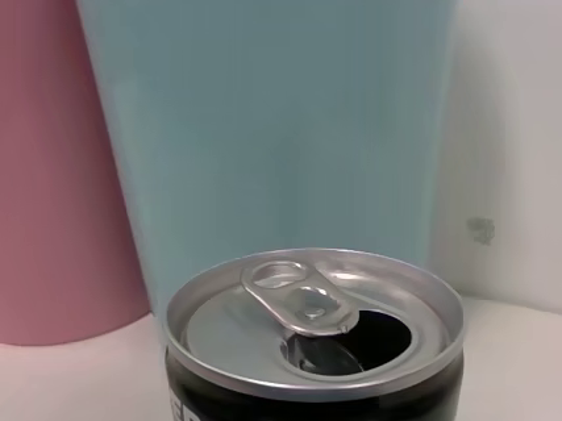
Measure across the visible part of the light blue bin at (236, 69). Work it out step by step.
Physical size: about 13.5 cm
Edge pixels: (104, 106), (449, 40)
Size in pixels = sqrt((449 - 104)^2 + (106 - 40)^2) = 351 px
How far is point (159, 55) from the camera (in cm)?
16.7
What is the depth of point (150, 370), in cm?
29.9
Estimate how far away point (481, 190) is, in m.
0.32
